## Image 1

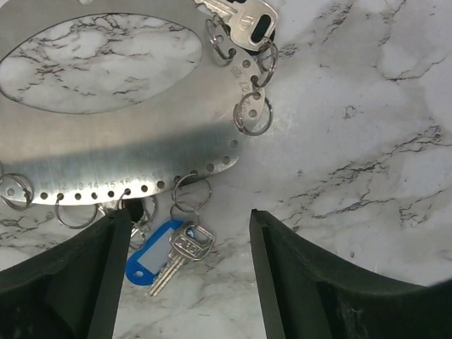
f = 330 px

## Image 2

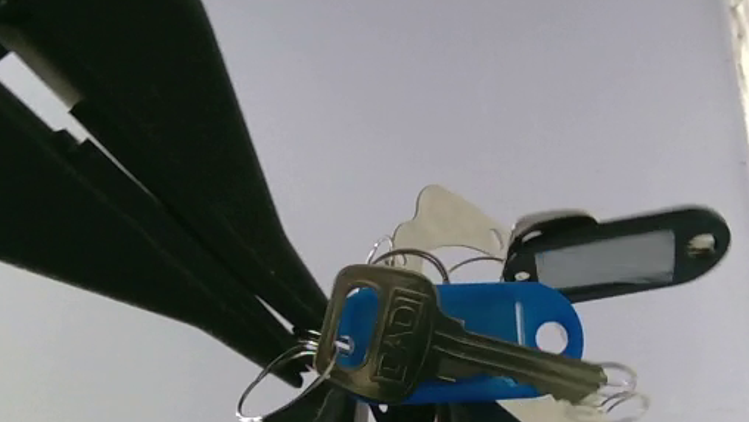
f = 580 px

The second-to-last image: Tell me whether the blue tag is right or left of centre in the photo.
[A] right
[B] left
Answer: [B] left
